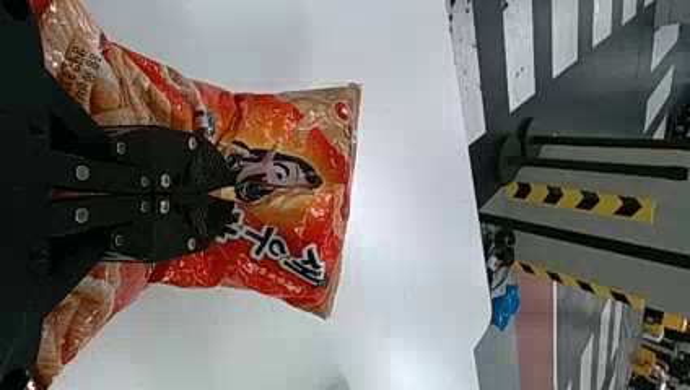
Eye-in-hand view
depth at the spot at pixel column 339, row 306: 1.4 feet
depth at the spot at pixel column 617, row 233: 6.7 feet
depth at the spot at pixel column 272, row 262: 0.7 feet
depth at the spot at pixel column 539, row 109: 8.6 feet
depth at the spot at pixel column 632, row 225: 6.5 feet
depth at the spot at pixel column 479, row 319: 2.3 feet
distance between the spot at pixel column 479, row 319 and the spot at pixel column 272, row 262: 2.0 feet
